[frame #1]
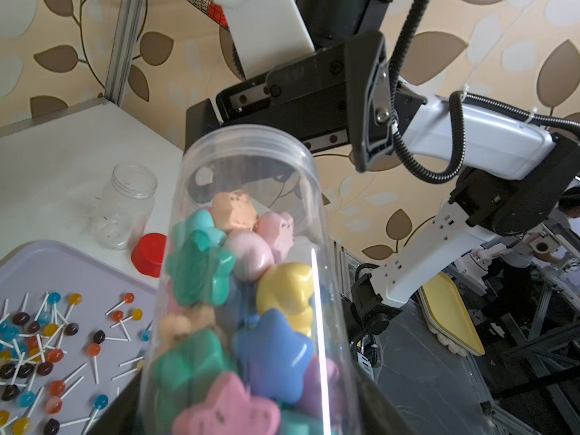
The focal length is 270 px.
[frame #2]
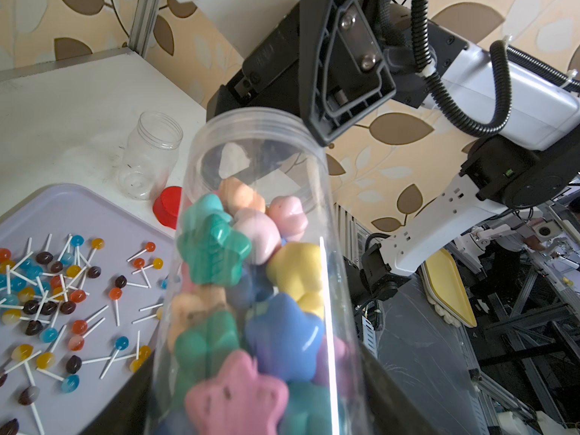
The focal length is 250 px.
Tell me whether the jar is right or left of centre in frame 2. left
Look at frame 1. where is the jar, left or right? left
